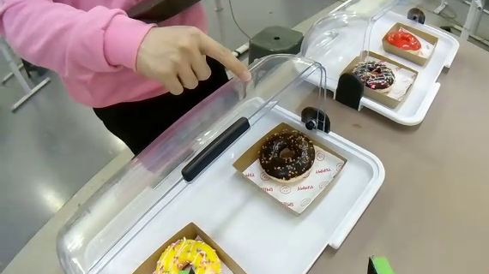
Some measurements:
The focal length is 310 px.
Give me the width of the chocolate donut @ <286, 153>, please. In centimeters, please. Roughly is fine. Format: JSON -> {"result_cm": 9}
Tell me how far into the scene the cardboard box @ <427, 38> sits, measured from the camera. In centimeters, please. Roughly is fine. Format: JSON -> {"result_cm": 74}
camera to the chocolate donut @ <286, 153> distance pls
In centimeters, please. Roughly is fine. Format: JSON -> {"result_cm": 51}
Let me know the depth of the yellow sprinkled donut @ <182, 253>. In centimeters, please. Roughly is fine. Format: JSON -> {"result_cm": 42}
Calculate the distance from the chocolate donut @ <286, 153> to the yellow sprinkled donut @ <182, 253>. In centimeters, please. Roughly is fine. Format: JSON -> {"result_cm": 23}
